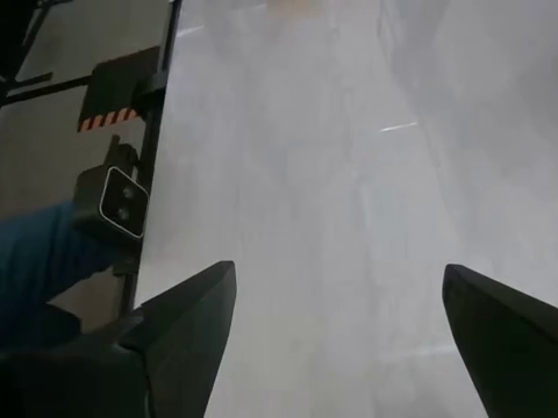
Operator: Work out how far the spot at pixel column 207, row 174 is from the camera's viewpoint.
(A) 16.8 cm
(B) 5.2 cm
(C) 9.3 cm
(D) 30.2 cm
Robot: (D)
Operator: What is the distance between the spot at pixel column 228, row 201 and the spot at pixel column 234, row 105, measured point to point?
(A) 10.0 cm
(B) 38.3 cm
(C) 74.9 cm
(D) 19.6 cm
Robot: (A)
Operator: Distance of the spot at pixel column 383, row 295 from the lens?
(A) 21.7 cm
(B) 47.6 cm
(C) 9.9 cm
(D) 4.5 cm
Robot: (A)
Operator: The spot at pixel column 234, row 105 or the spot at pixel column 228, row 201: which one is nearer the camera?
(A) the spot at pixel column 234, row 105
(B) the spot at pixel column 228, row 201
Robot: (B)
